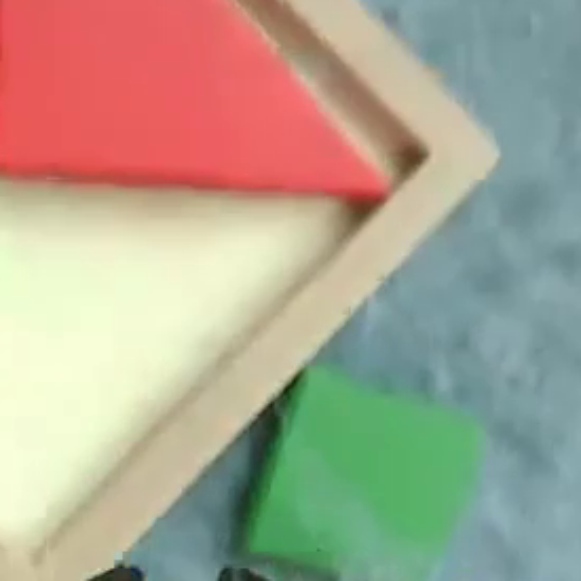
**Would a left-to-right scan of this photo reach the green square block at (366, 484) before the red triangle?**
no

**If one person said the red triangle is left of the green square block at (366, 484) and another said the green square block at (366, 484) is left of the red triangle, which claim would be wrong, the first claim or the second claim?**
the second claim

**If you index the photo as a matrix with rows counted from the top, does the red triangle sit in an earlier row than the green square block at (366, 484)?**
yes

